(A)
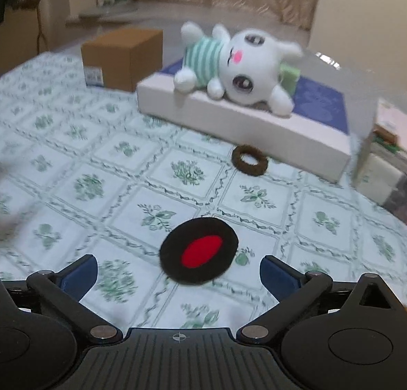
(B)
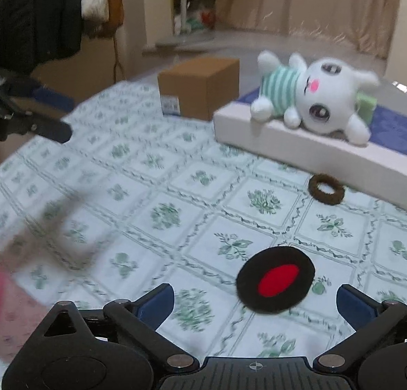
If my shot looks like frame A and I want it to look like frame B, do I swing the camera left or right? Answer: left
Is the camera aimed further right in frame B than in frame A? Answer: no
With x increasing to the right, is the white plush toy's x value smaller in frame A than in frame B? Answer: yes
